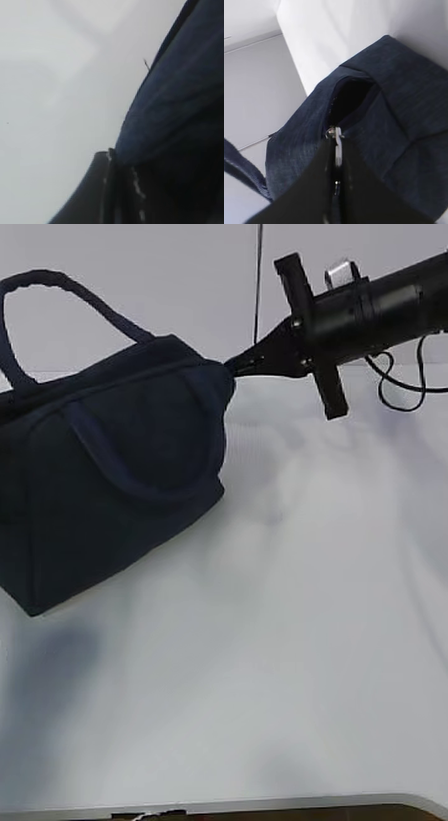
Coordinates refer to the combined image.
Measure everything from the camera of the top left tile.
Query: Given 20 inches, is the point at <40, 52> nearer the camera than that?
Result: yes
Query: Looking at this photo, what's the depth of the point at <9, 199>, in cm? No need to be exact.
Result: 33 centimeters
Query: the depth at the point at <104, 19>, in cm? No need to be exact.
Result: 41 centimeters
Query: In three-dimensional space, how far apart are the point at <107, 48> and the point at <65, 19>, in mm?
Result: 77 millimeters
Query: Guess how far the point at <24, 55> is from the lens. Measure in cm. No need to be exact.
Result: 41 centimeters
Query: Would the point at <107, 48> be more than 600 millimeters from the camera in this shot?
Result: no
